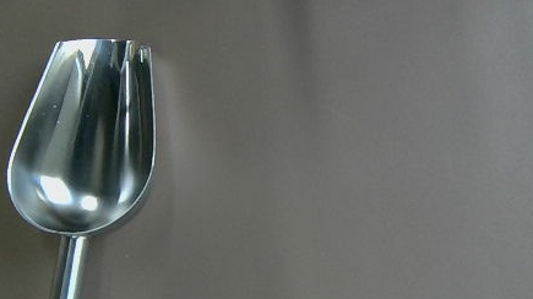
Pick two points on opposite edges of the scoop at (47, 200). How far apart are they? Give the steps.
Physical span ~ 7.2 cm
Edge pixels: (7, 185), (112, 225)
Apparent span = sqrt((112 - 7)**2 + (225 - 185)**2) = 112 px
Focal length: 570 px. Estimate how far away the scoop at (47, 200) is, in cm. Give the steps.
Depth = focal length * physical span / apparent span = 570 * 7.2 / 112 = 36.6 cm
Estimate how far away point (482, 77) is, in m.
0.396
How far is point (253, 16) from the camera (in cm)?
41.3
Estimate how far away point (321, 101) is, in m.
0.403
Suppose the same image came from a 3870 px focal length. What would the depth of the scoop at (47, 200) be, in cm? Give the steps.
Depth = focal length * physical span / apparent span = 3870 * 7.2 / 112 = 248.8 cm
